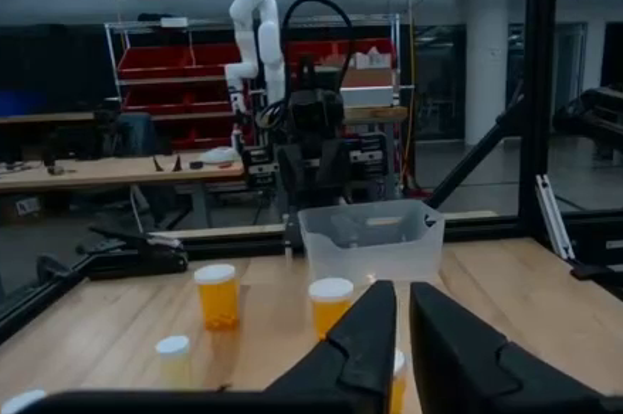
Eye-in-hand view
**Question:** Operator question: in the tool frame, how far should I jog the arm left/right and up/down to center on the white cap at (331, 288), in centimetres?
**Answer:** To center the white cap at (331, 288) on the tool axis, the gripper moves 4.8 cm left and 16.0 cm down.

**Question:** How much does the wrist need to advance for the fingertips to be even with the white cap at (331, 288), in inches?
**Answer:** I'd say 12.5 in.

